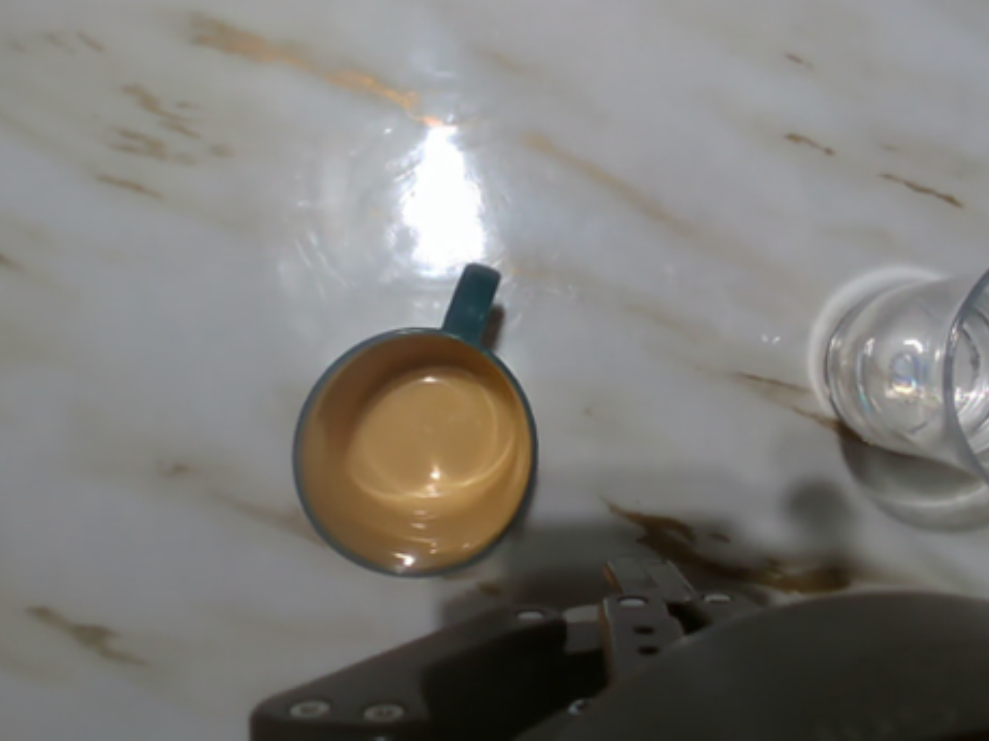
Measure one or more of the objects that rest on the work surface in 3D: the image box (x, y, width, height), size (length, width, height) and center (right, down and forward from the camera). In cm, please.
1. green mug: [293, 265, 244, 312], [9.5, 8.4, 9.6], [-2.9, 2.1, 37.9] cm

